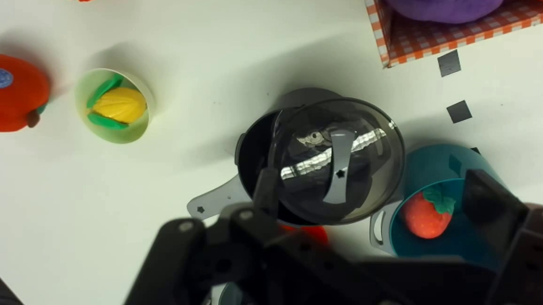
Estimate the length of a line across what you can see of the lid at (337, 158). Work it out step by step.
True span ~ 10.4 cm
Edge pixels: (322, 101), (354, 221)
Apparent span = sqrt((354 - 322)**2 + (221 - 101)**2) = 124 px
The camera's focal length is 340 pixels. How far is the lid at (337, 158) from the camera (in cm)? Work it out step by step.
Depth = focal length * true span / apparent span = 340 * 10.4 / 124 = 28.5 cm
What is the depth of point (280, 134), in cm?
26.3
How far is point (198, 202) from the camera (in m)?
0.34
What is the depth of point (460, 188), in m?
0.34
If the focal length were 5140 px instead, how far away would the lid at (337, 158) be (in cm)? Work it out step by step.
Depth = focal length * true span / apparent span = 5140 * 10.4 / 124 = 431.1 cm
